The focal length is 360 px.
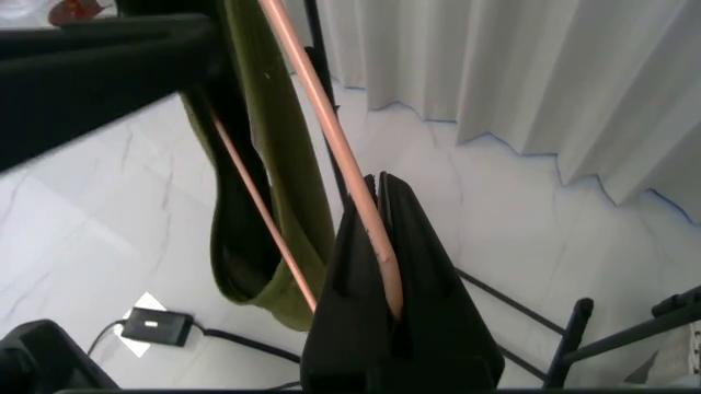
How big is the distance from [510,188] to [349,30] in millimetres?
857

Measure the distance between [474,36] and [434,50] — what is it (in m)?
0.169

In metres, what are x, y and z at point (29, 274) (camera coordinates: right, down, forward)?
(-1.199, 0.287, 1.317)

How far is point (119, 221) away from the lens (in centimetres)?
139.8

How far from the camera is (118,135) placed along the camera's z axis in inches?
65.67

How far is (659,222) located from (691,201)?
99mm

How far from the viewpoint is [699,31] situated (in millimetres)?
757

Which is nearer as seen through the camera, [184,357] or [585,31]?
[585,31]

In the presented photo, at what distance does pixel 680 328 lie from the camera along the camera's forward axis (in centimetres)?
62.0

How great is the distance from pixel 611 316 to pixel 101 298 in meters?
1.632

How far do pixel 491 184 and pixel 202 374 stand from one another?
1.146m

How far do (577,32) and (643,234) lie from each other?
2.213 ft

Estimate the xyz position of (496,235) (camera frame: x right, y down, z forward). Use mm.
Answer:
(498, 126, 1178)

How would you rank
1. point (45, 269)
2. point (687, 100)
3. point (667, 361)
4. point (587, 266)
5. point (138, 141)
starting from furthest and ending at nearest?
point (138, 141) → point (45, 269) → point (587, 266) → point (687, 100) → point (667, 361)

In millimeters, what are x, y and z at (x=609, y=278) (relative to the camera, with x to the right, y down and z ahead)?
(786, 242, 1049)

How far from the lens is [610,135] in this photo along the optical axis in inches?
40.34

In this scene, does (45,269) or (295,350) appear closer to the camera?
(295,350)

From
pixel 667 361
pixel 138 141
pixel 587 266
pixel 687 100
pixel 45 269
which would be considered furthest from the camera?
pixel 138 141

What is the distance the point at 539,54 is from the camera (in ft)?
3.346

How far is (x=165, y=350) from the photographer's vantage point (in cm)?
110.7

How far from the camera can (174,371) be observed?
1073mm

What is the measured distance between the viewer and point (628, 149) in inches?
41.35

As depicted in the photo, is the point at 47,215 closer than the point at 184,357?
No
